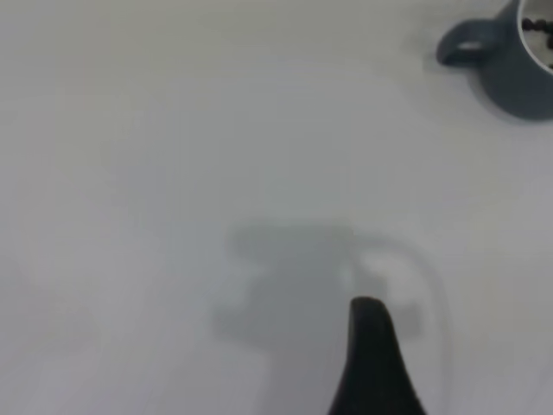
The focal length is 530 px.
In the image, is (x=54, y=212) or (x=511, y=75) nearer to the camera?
(x=511, y=75)

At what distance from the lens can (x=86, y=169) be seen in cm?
44.0

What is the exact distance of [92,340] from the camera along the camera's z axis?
0.42 m

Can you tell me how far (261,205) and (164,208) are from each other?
0.08m

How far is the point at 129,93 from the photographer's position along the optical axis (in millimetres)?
446

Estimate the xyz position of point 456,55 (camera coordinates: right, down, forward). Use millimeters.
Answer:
(138, -125, 423)

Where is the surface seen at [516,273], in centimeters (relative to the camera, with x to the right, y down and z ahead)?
(17.6, 4.5, 40.3)

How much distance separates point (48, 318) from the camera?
1.399ft

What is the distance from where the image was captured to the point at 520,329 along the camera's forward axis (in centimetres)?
39.6

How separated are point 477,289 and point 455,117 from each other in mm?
136

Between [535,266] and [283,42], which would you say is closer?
[535,266]

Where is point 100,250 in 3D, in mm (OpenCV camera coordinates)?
(-147, 30, 430)

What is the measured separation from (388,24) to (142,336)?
12.61 inches

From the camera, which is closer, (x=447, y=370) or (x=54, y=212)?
(x=447, y=370)

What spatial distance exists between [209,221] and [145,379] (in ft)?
0.43

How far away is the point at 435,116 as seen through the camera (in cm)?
42.4

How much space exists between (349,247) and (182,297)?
138 millimetres

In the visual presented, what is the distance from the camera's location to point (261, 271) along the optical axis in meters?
0.42

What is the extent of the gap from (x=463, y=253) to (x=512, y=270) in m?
0.04

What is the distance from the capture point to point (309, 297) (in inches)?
16.21

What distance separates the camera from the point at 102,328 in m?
0.42
